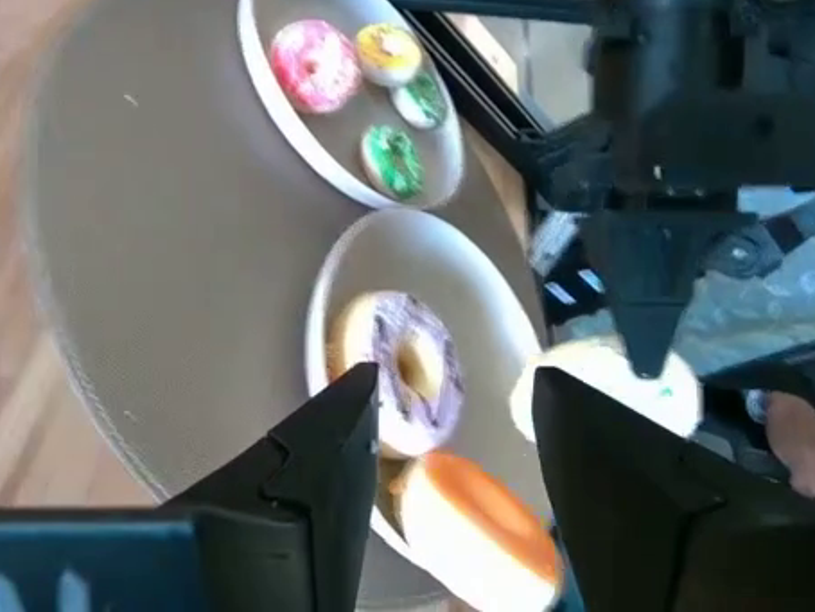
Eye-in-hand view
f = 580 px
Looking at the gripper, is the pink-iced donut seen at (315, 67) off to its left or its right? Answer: Left, as far as I can tell.
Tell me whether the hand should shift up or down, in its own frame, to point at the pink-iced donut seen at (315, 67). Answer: Go up.
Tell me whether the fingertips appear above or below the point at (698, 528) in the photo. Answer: The fingertips appear above the point at (698, 528) in the photo.
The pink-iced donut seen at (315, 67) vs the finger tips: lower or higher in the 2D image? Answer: The pink-iced donut seen at (315, 67) is higher in the 2D image.
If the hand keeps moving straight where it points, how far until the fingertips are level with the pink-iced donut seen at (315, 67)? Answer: That'd be 274 mm.
